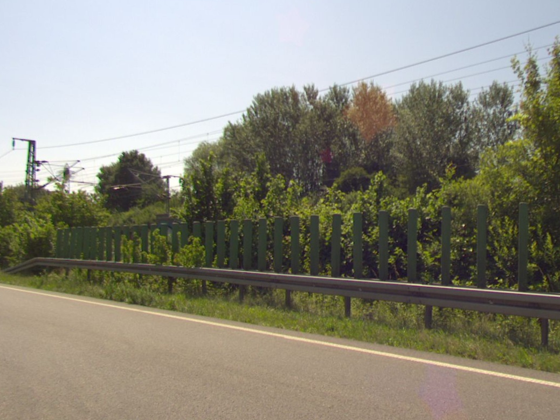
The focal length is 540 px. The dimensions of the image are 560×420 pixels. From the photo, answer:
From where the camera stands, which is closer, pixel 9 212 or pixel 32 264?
pixel 32 264

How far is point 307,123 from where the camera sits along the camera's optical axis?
185ft

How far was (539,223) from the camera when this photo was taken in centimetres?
1006

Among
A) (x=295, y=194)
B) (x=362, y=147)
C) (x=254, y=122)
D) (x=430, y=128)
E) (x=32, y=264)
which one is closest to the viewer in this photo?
(x=295, y=194)

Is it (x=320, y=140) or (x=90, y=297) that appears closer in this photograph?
(x=90, y=297)

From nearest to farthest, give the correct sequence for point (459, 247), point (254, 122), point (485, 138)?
1. point (459, 247)
2. point (485, 138)
3. point (254, 122)

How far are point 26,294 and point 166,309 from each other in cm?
594

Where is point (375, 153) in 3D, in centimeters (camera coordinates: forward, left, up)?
(5454, -984, 561)

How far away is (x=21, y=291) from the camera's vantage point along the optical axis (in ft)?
54.7

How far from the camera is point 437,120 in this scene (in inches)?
1792

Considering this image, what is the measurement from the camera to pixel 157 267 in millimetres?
16262

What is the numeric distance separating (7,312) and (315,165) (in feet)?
153

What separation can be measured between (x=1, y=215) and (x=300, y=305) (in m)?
26.3

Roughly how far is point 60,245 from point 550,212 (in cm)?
1962

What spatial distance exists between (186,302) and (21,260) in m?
16.2

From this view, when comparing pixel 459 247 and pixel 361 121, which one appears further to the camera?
pixel 361 121

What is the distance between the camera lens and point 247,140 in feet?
208

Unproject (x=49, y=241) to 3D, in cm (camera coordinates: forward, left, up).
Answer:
(2585, 1037, -140)

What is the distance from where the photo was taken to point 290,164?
205 feet

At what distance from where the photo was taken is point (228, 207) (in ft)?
65.1

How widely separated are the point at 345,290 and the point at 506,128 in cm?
4607

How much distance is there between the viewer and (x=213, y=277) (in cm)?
1379

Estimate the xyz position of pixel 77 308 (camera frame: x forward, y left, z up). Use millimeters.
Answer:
(12178, 4338, -2078)
